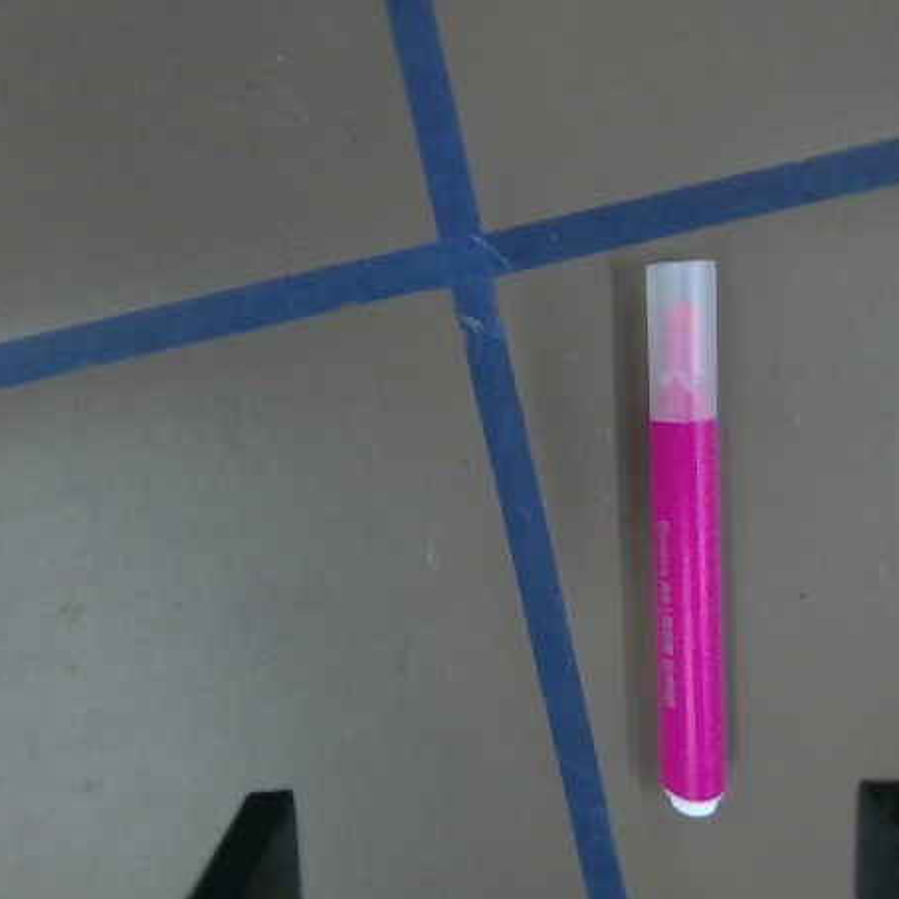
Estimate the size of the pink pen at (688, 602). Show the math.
True size ≈ 13.3 cm
Opposite edges: (680, 262), (693, 814)
Size in the image = √((693 − 680)² + (814 − 262)²) = 552 px
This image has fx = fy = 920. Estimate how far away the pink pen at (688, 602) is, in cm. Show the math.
Depth = focal length × true size ÷ size in the image = 920 × 13.3 ÷ 552 = 22.2 cm
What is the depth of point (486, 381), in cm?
21.5
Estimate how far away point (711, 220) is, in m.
0.210
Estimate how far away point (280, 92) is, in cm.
20.1
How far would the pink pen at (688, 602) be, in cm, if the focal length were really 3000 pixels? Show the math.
Depth = focal length × true size ÷ size in the image = 3000 × 13.3 ÷ 552 = 72.3 cm
